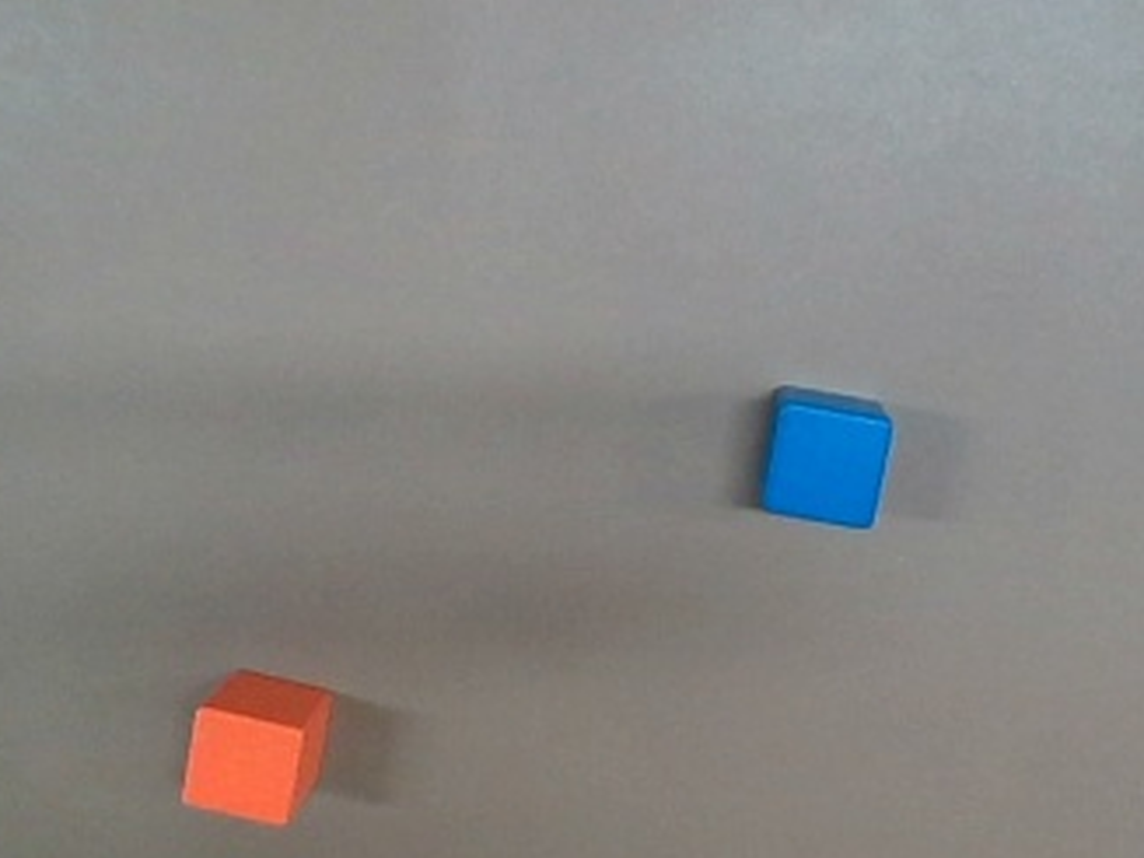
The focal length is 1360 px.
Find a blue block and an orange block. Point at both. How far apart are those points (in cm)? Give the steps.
Blue block: at (827, 439), depth ≈ 58.4 cm
Orange block: at (260, 733), depth ≈ 61.3 cm
Offset in the image plane ≈ 28.7 cm
Depth offset = 61.3 − 58.4 = 2.9 cm
Total distance = √(offset in the image plane² + depth offset²) = √(28.7² + 2.9²) = 28.8 cm
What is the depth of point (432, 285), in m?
0.62
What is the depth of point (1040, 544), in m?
0.64
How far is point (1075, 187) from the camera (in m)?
0.61
